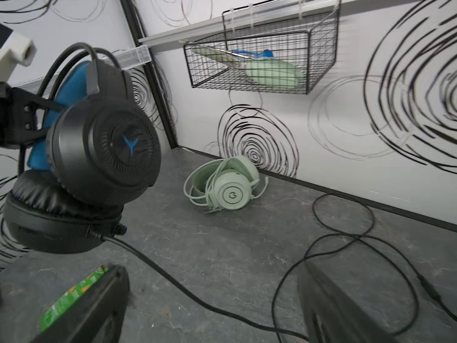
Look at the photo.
If a scanner moves across this frame right to left, which of the mint-green headphones located at column 226, row 179 or the black headphones located at column 64, row 203 gets scanned earlier?
Answer: the mint-green headphones
To stretch a string straight from the camera to one object, which needs the longer string, the mint-green headphones located at column 226, row 179 or the black headphones located at column 64, row 203?
Answer: the mint-green headphones
To correct an aim that landed on the black headphones located at column 64, row 203 when the mint-green headphones located at column 226, row 179 was the target, which way in the image should it move, left or right?
Answer: right
A robot must reject the incorrect claim about distance to the camera. Which does it reject: the mint-green headphones located at column 226, row 179 is nearer or the black headphones located at column 64, row 203 is nearer?
Answer: the mint-green headphones is nearer
